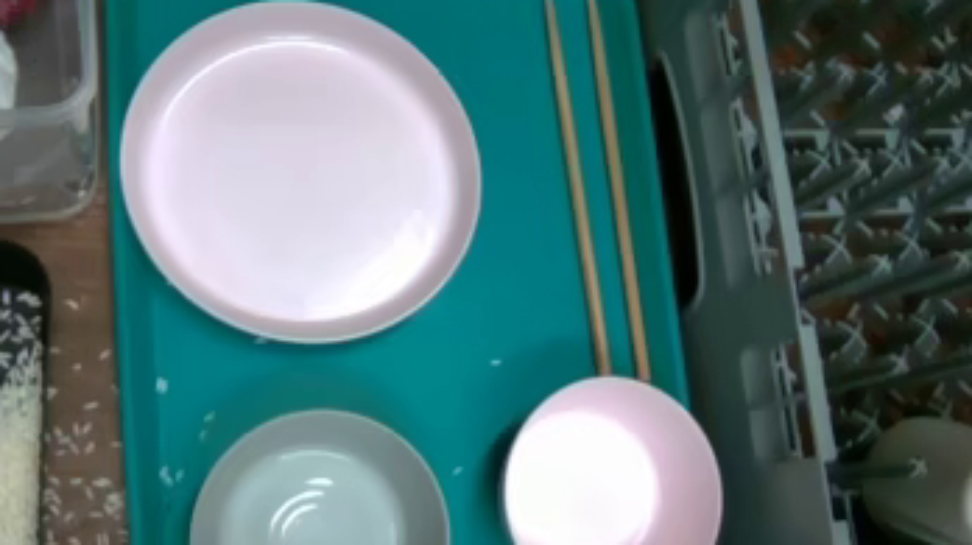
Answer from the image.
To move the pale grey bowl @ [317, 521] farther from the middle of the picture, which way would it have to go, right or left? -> left
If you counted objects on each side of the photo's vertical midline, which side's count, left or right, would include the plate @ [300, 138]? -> left
